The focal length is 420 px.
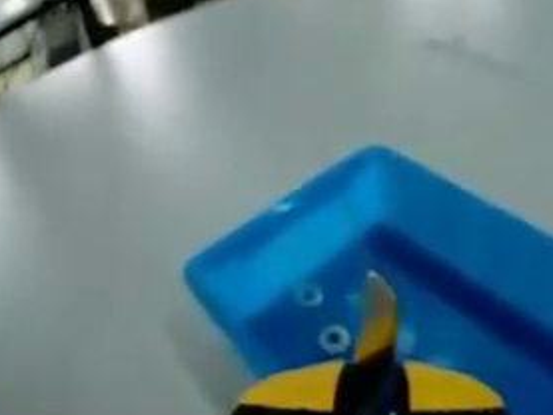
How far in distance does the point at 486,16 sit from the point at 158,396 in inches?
22.45

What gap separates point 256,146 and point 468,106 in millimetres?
185

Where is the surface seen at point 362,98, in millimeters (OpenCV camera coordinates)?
(76, -98, 369)

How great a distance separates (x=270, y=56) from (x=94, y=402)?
15.89 inches

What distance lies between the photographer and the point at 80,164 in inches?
14.78

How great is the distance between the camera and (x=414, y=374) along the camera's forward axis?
0.094 m

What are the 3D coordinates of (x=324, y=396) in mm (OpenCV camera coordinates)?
(9, 41, 85)

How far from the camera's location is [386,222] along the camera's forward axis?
0.778 feet

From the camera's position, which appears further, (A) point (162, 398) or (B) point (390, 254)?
(B) point (390, 254)

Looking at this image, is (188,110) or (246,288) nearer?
(246,288)

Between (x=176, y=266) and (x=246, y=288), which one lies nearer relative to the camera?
(x=246, y=288)

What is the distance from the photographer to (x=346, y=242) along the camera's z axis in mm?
237

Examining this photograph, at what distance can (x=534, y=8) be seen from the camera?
1.618ft

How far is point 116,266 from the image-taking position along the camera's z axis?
0.890 ft

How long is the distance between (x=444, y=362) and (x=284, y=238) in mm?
98

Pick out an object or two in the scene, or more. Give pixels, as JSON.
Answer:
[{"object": "tweezers", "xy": [376, 318]}]

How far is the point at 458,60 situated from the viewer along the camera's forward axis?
39.9cm

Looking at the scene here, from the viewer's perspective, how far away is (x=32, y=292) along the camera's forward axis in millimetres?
266
